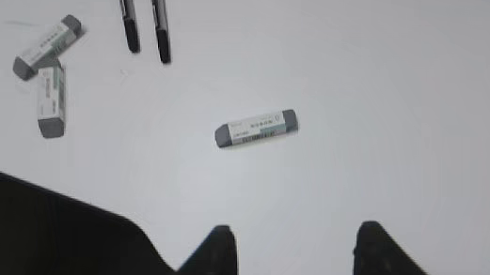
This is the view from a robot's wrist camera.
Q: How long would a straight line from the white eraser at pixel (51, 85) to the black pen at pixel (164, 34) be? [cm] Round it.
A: Roughly 9 centimetres in a straight line.
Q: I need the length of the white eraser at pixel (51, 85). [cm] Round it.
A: I'd put the white eraser at pixel (51, 85) at 6 centimetres.
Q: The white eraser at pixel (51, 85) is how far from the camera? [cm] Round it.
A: Looks like 35 centimetres.
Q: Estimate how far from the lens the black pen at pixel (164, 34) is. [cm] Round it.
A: The camera is 38 centimetres from the black pen at pixel (164, 34).
